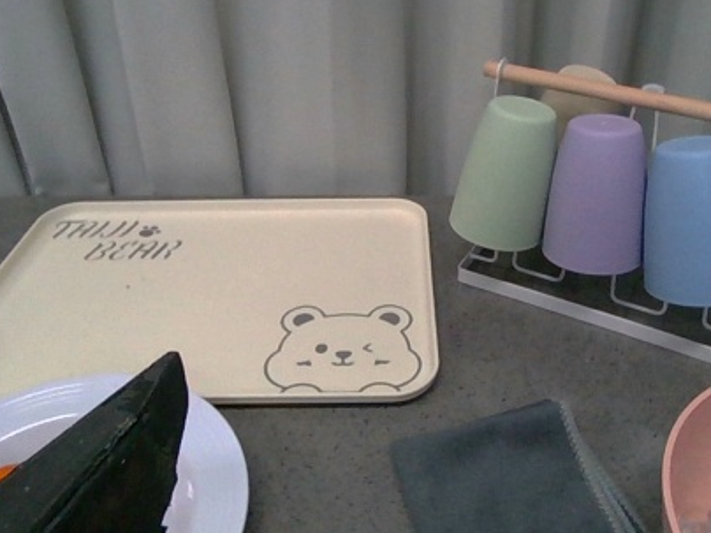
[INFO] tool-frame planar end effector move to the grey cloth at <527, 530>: 6.2 centimeters to the right; 28.8 centimeters down
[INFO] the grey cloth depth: 40.0 centimeters
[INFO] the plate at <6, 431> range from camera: 43.5 centimeters
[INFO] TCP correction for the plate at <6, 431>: 25.8 centimeters to the left; 26.7 centimeters down
